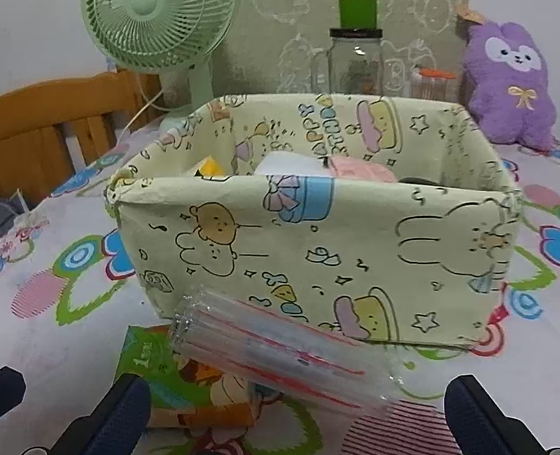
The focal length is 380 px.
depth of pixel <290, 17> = 569 millimeters
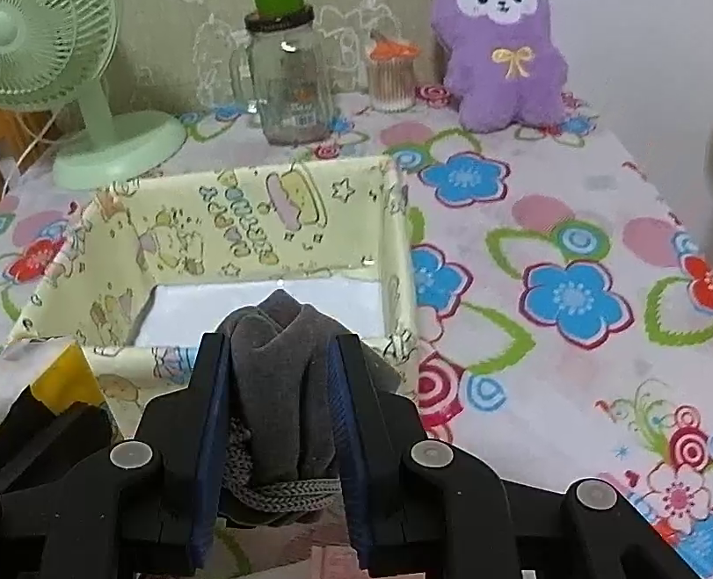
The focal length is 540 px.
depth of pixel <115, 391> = 234 millimeters
